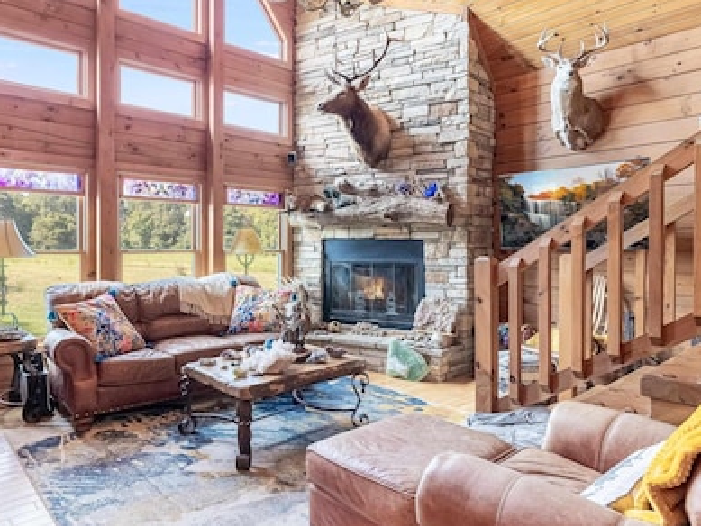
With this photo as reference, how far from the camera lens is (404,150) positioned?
221 inches

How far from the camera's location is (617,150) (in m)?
4.92

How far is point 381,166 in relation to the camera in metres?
5.72

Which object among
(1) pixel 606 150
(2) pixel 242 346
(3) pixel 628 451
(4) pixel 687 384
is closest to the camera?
(3) pixel 628 451

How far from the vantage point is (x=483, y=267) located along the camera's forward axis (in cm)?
322

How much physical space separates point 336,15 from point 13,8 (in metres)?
3.54

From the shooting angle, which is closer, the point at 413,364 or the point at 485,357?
the point at 485,357

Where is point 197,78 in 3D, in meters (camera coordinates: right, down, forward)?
(-1.76, -2.11, 5.47)

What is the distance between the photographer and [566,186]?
5.13m

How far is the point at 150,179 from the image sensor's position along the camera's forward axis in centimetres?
505

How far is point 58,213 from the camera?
4.39 metres

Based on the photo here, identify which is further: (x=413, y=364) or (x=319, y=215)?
(x=319, y=215)

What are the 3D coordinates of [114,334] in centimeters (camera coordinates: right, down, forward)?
(-183, 55, 362)

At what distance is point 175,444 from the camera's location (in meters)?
3.11

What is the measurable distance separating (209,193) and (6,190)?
81.2 inches

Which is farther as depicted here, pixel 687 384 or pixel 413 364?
pixel 413 364

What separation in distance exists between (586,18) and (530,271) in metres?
2.34

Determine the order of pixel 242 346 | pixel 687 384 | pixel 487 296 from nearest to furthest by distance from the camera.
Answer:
pixel 687 384 → pixel 487 296 → pixel 242 346

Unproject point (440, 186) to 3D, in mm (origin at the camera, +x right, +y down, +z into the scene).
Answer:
(883, -791, 5334)

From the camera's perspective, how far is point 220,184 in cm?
556

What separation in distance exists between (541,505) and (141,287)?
3844mm

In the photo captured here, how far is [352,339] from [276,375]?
7.80ft

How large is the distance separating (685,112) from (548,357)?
2888mm
